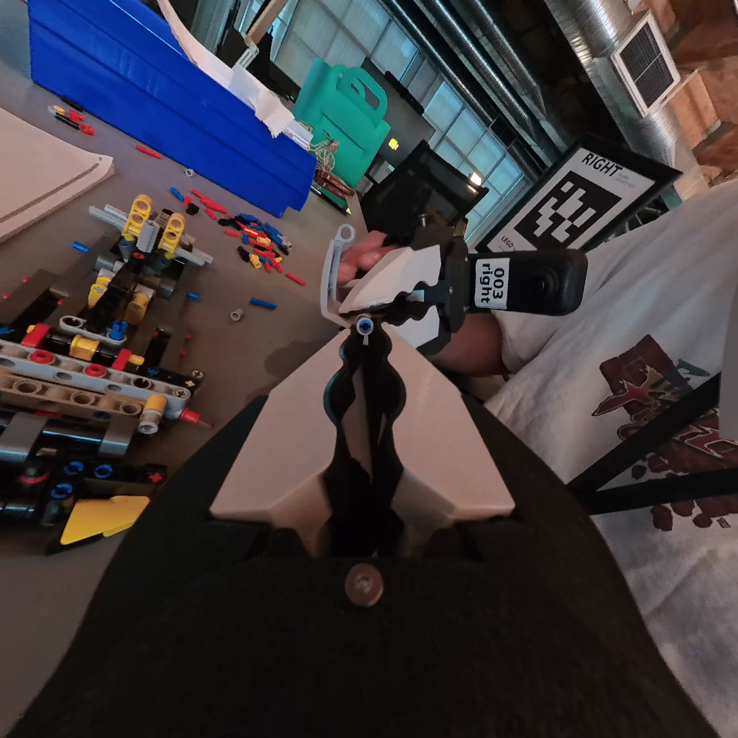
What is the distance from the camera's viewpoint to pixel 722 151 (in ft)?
10.490

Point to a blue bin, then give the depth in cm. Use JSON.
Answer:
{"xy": [159, 103], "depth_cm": 33.8}

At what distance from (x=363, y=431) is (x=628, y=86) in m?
4.219

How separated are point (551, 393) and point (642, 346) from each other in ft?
0.283

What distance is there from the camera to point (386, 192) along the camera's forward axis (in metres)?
1.358

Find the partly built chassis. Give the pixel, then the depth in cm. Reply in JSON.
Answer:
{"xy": [92, 383], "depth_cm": 12.5}

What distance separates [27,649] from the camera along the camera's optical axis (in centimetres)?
8.9

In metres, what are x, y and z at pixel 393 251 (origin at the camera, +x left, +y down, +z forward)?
(-0.015, -0.070, 0.183)

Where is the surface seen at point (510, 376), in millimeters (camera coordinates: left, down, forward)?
(-211, 11, 462)

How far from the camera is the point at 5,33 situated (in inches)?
13.25

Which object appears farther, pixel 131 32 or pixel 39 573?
pixel 131 32

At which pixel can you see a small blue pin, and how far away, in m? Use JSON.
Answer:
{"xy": [363, 325], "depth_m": 0.134}

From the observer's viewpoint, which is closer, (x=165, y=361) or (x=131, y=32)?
(x=165, y=361)

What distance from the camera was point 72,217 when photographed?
0.213 m

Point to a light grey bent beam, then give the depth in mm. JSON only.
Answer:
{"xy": [332, 271], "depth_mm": 145}

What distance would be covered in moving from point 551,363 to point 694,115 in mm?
5013

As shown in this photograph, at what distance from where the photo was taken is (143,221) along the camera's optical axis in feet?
0.539

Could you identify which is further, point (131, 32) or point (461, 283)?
point (131, 32)

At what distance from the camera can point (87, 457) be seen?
0.109 metres

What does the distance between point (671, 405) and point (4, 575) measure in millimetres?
382

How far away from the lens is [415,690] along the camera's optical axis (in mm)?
40
